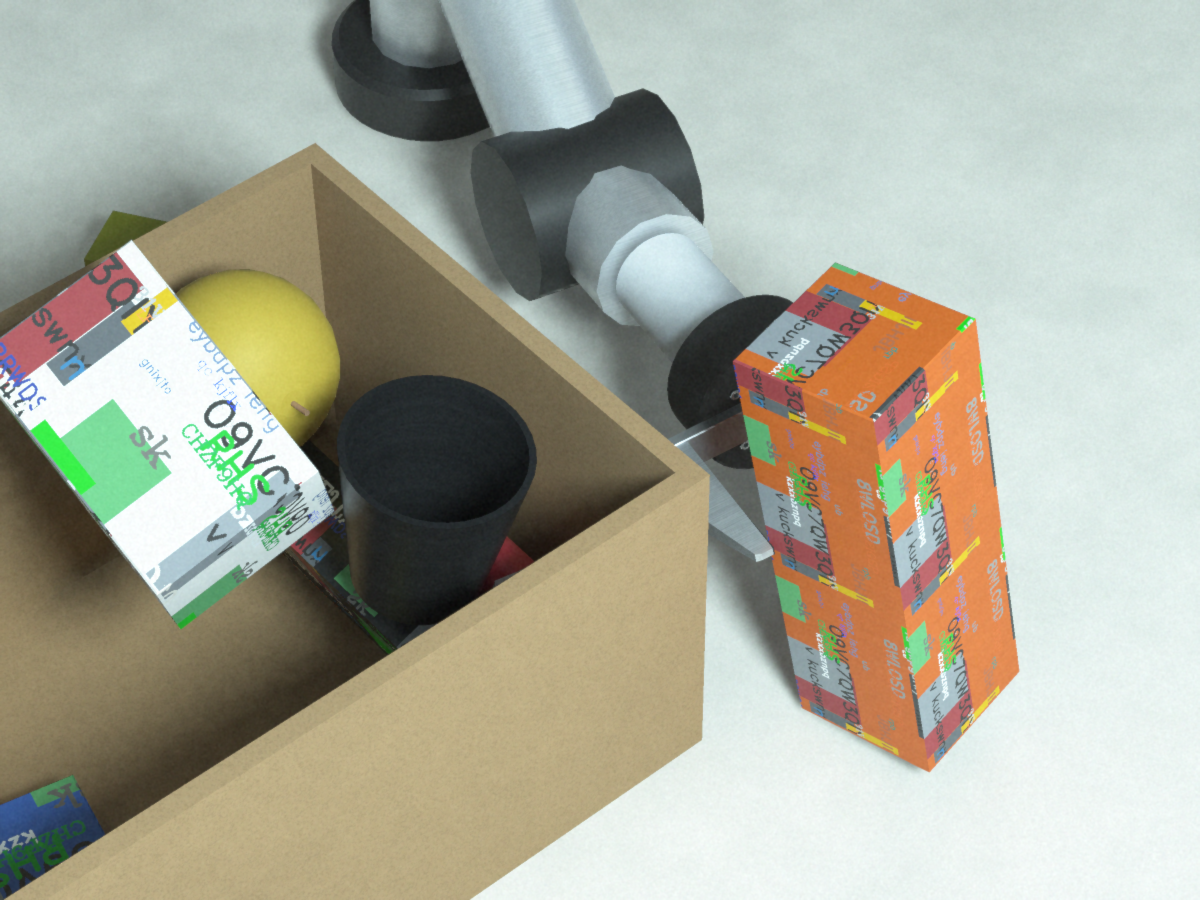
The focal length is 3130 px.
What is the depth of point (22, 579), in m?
1.393
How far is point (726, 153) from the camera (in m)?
1.619
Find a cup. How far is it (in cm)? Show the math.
Position in the image: (431, 477)
Opposite edges: (366, 602), (469, 382)
Span in pixels = √((469 − 366)² + (602 − 382)²) = 243 px
Actual span ≈ 9.9 cm
Distance from the camera = focal length × actual span / span in pixels = 3130 × 9.9 / 243 = 127.5 cm
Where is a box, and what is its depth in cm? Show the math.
Position in the image: (158, 434)
Opposite edges: (52, 299), (261, 566)
Span in pixels = √((261 − 52)² + (566 − 299)²) = 339 px
Actual span ≈ 13.4 cm
Distance from the camera = focal length × actual span / span in pixels = 3130 × 13.4 / 339 = 123.7 cm
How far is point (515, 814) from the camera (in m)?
1.286
